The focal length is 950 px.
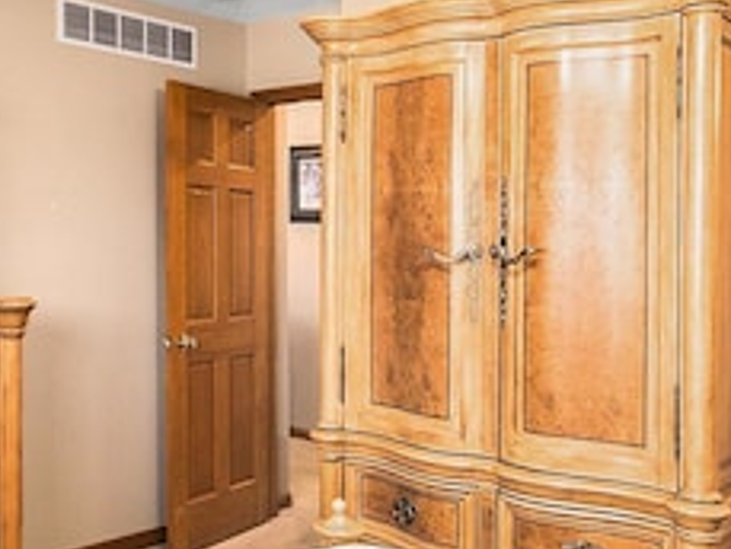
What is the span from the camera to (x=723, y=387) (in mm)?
2679

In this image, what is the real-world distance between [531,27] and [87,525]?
2.69 metres

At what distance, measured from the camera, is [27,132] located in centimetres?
366

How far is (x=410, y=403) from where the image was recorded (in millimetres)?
2950

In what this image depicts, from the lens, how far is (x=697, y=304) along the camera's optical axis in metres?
2.60

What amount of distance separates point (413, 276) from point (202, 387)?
65.2 inches

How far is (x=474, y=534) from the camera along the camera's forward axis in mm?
2817

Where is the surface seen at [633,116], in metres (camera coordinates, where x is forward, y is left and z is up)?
(2.67, -0.68, 0.42)

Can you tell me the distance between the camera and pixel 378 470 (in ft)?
9.92

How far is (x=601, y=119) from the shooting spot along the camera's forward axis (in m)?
2.70

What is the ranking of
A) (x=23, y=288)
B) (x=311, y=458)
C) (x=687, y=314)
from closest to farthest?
(x=687, y=314), (x=23, y=288), (x=311, y=458)

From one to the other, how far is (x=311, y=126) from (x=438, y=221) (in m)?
4.07

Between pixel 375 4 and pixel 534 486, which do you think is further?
pixel 375 4

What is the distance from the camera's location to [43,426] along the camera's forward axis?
3779 millimetres

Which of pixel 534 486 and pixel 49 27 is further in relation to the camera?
pixel 49 27

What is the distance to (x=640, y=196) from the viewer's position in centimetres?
267

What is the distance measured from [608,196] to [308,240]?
14.2ft

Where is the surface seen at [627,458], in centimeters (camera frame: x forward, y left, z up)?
(266, -66, -48)

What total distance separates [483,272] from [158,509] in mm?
2231

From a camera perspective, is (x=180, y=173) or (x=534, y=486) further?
(x=180, y=173)

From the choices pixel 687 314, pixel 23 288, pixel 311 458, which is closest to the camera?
pixel 687 314

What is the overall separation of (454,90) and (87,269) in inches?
73.7

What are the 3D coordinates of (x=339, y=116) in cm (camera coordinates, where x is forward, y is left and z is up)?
(311, 10, 51)
